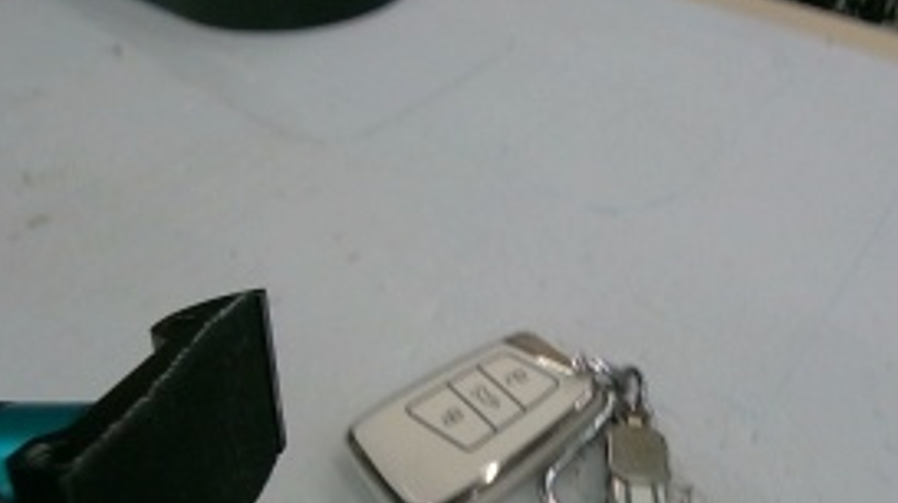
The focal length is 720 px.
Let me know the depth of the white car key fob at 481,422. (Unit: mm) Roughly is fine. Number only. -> 193
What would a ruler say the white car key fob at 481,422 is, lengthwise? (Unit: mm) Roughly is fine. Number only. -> 66
